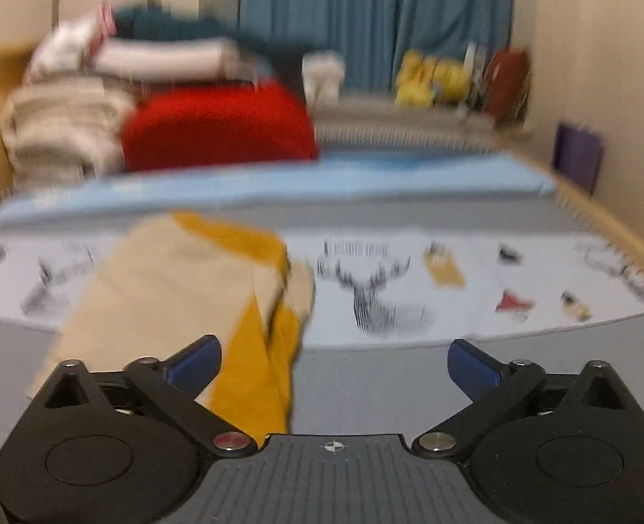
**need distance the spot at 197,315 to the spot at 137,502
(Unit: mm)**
361

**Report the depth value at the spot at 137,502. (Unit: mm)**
38

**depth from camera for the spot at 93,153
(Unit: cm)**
83.9

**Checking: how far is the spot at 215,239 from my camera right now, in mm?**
491

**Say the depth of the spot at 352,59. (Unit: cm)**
176.2

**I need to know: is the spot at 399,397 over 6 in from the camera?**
yes

